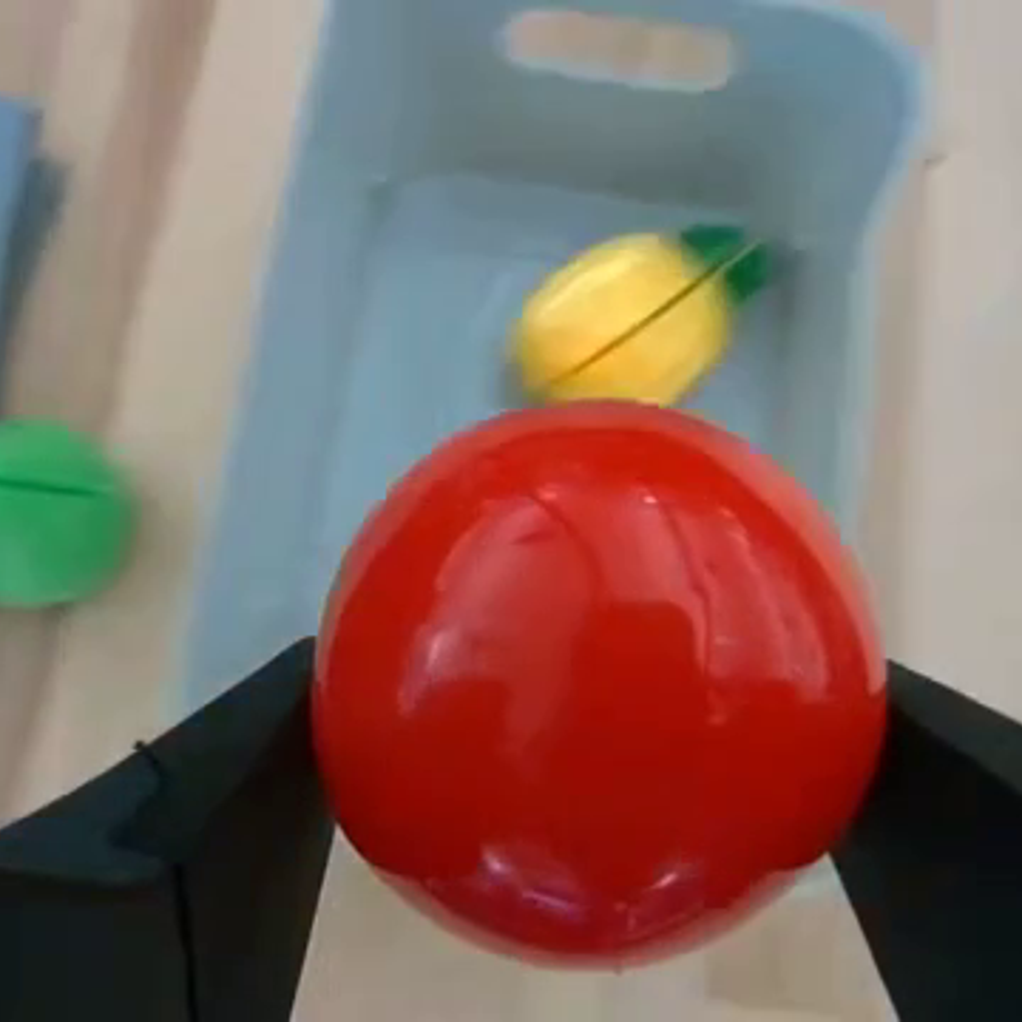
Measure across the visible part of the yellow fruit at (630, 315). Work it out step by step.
True size ≈ 5.9 cm
Edge pixels: (520, 315), (736, 315)
Apparent size = 736 - 520 = 216 px
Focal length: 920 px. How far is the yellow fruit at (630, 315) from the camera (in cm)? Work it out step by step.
Depth = focal length * true size / apparent size = 920 * 5.9 / 216 = 25.1 cm
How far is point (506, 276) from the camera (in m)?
0.276
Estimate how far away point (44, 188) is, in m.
0.280
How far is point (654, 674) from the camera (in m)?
0.073
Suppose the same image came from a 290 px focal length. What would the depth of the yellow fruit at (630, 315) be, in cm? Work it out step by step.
Depth = focal length * true size / apparent size = 290 * 5.9 / 216 = 7.9 cm
